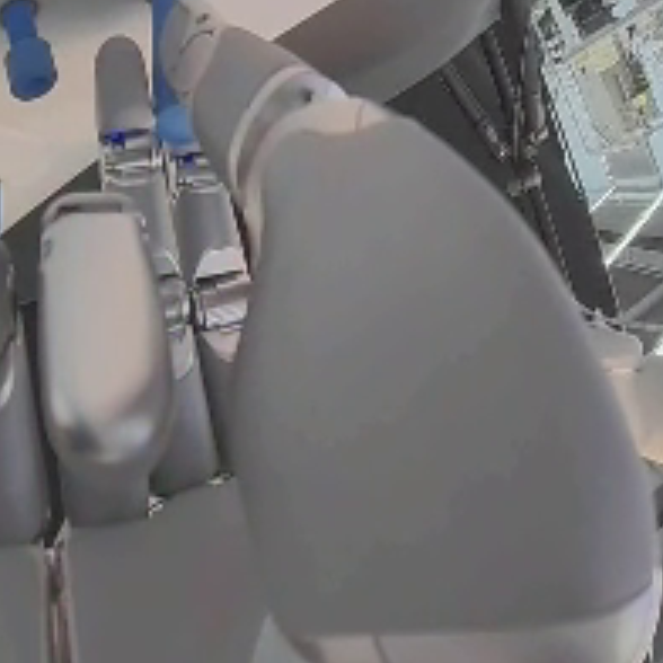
Let me know the depth of pixel column 593, row 11. Use mm. Roughly is fine. -> 2751
Are the camera and pixel column 498, row 15 less than 1000 mm apart? -> Yes.
depth from camera for pixel column 438, row 15
Use mm. Roughly is fine. -> 351
camera to pixel column 434, row 1 longer than camera to pixel column 1, row 59? -> Yes.
What depth does the camera see pixel column 475, row 1 at, in mm? Roughly is fine. -> 374
i need the depth for pixel column 522, row 62
Use mm. Roughly is fine. -> 576
What's the length of the vector from pixel column 1, row 59 to pixel column 498, row 15, in mm? Roughly is fine. -> 626
Let me check the distance from pixel column 475, row 1 to pixel column 593, row 11. Use mm. Roughly is fine. -> 3412
